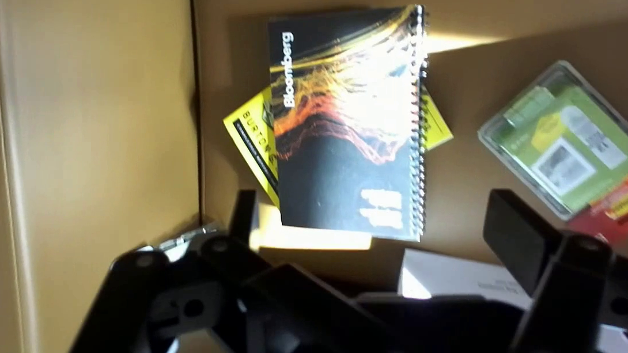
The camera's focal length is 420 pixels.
pixel 356,123 camera depth: 42.3 cm
lens-to-yellow book located at 256,136 distance: 46.7 cm
range to pixel 311,158: 44.8 cm
line length pixel 347,241 to pixel 29,2: 39.6 cm
pixel 399,191 depth: 42.9 cm
